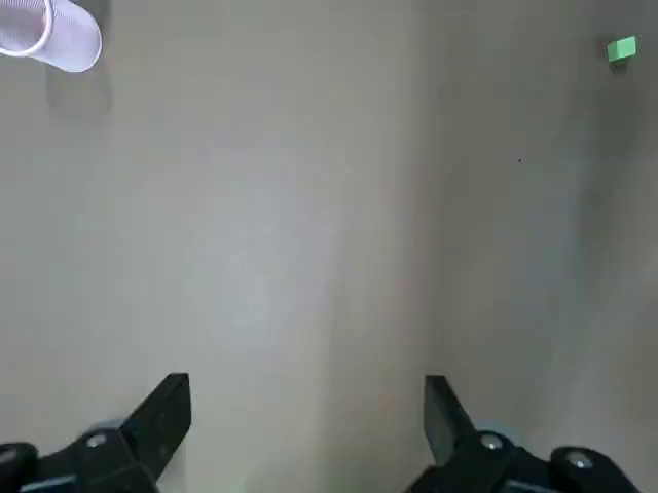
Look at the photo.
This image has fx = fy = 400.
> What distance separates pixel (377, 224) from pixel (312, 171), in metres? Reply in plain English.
Going straight from pixel (377, 224) to pixel (312, 171) covers 0.116 m.
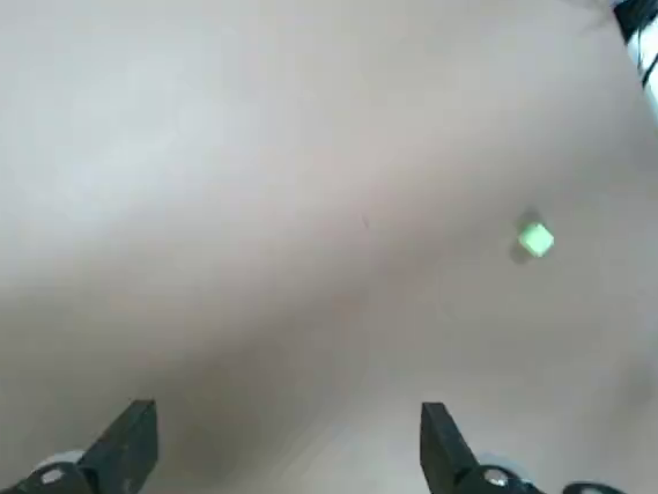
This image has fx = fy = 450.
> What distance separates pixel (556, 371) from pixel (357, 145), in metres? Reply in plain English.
Going straight from pixel (556, 371) to pixel (357, 145) covers 0.315 m.
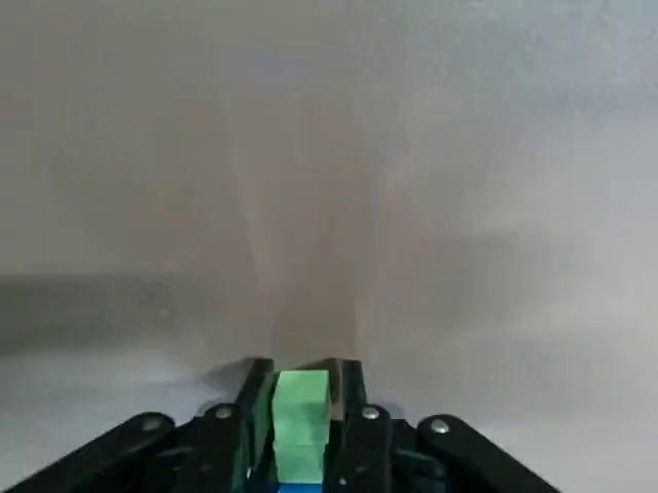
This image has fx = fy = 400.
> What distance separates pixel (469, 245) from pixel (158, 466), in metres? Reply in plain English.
Going straight from pixel (469, 245) to pixel (158, 466) covers 0.120 m.
